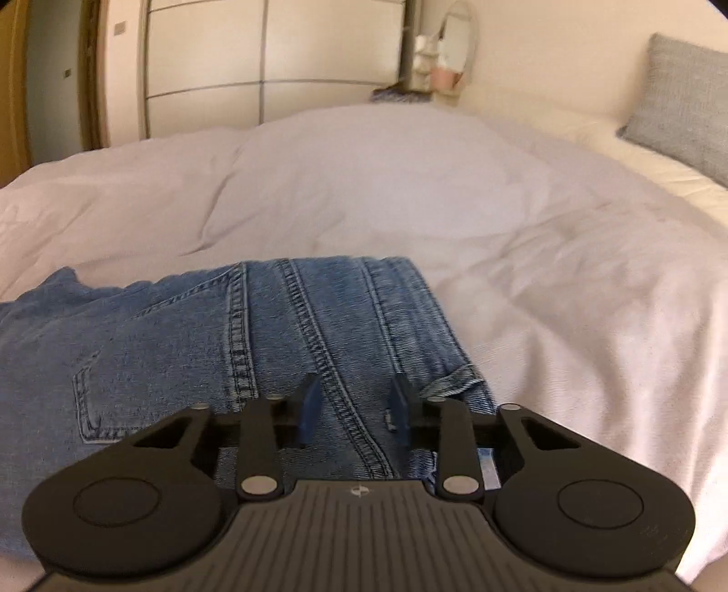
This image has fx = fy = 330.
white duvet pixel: [455, 191]
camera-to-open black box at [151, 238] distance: Can't see any open black box.
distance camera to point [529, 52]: 897 millimeters.
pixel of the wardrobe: [255, 68]
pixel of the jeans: [282, 337]
